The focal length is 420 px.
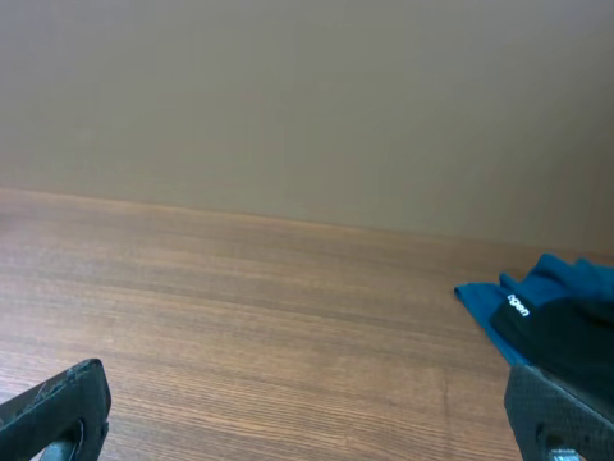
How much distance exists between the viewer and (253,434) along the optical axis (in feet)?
0.979

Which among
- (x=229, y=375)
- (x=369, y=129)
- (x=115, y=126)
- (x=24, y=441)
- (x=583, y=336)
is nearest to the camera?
(x=24, y=441)

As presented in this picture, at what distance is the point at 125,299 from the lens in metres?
0.436

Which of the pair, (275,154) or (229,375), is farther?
(275,154)

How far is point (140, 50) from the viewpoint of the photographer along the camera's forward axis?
56.3cm

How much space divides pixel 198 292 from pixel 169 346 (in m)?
0.087

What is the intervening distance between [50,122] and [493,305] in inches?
26.17

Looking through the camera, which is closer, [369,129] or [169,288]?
[169,288]

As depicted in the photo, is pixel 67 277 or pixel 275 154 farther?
pixel 275 154

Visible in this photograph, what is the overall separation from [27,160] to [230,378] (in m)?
0.552

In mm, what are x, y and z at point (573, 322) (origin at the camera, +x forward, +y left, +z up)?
(402, -264, -91)

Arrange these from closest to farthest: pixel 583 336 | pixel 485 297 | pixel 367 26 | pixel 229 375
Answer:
pixel 229 375 → pixel 583 336 → pixel 485 297 → pixel 367 26

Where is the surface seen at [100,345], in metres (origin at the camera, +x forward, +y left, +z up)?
(0.374, 0.184, -0.102)

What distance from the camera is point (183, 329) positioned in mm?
399

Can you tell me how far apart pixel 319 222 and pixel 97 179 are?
35.7cm

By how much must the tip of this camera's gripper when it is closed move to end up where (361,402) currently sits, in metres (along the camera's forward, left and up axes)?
(0.234, -0.041, -0.102)

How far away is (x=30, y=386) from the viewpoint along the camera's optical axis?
12.95 inches

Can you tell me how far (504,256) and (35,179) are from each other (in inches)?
28.93

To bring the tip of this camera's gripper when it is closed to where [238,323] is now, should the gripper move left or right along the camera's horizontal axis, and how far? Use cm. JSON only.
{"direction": "left", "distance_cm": 6.9}

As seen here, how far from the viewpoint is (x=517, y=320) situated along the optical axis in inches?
15.60

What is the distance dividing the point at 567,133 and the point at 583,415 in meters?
0.555

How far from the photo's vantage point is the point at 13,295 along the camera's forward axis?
0.434 metres

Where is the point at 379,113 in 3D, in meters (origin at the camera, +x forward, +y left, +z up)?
(0.547, -0.096, 0.155)

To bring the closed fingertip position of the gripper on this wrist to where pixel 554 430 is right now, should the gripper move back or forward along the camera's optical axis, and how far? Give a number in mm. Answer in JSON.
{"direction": "back", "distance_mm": 18}

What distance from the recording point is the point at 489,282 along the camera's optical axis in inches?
19.72

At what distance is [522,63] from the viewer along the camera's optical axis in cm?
49.3

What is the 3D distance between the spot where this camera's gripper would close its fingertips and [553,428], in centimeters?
4.8
